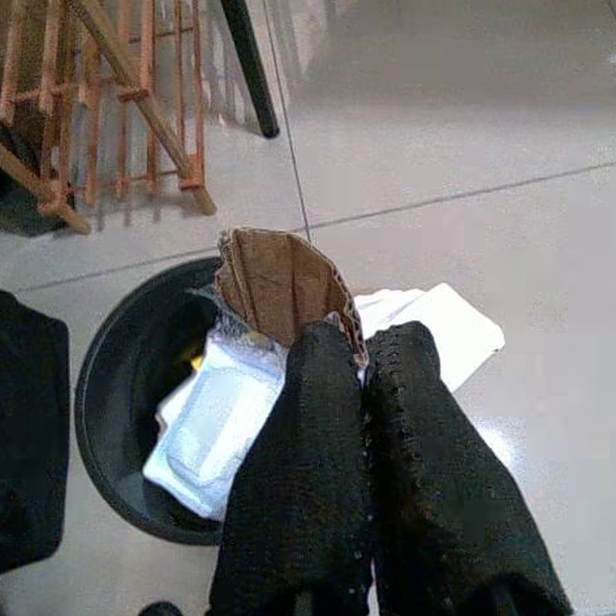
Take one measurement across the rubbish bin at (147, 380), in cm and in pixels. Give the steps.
True span ≈ 21.6 cm
Endpoints: (147, 531), (148, 280)
Span in the image = √((148 − 147)² + (531 − 280)²) = 251 px
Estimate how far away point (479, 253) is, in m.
0.708
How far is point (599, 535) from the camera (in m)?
0.583
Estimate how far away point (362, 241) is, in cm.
73.8
